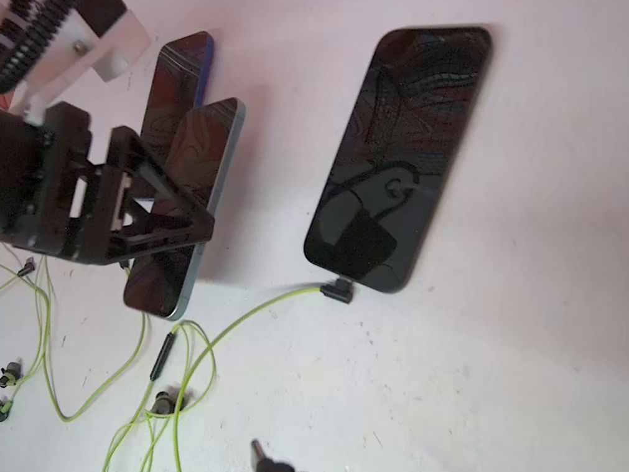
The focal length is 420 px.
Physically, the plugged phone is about 15.4 cm in length.
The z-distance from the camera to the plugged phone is 24.8 cm.
